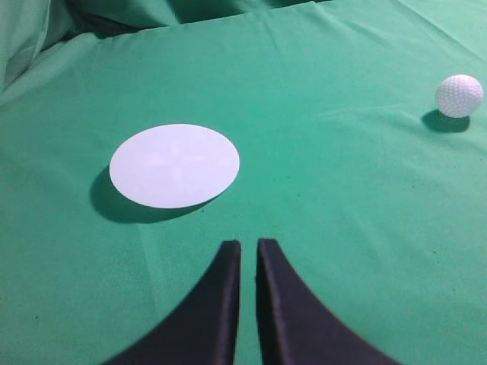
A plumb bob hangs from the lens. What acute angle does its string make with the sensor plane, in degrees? about 42°
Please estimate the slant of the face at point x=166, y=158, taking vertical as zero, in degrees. about 84°
